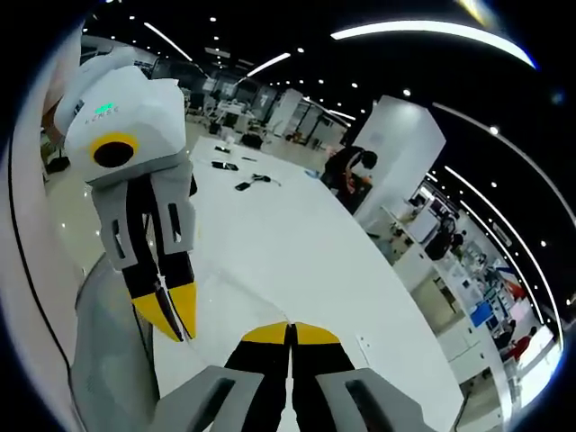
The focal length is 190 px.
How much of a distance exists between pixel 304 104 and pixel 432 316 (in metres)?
7.179

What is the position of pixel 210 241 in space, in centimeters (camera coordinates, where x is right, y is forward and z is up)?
(-25.0, 56.7, -3.0)

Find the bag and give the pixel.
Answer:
[236,301]

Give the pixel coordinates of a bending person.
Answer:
(346, 171)

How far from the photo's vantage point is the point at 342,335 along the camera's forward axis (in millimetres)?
514

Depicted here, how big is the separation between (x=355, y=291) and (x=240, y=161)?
1082 mm

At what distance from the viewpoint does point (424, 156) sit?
2.471 metres

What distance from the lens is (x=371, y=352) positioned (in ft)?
1.626

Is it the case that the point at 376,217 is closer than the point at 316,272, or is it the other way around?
the point at 316,272

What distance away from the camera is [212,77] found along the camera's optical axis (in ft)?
14.424

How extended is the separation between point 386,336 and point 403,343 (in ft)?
0.382

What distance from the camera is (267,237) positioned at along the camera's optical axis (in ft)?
2.378

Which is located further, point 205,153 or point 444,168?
point 444,168

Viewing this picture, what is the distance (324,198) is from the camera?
1406 millimetres

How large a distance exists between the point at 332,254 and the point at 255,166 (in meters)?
0.838

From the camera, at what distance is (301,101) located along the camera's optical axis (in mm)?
5529

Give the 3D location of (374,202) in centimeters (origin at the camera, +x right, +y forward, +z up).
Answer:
(137.9, 281.0, 48.7)

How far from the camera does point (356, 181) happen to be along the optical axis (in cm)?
272.0

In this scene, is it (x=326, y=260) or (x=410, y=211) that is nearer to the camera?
(x=326, y=260)
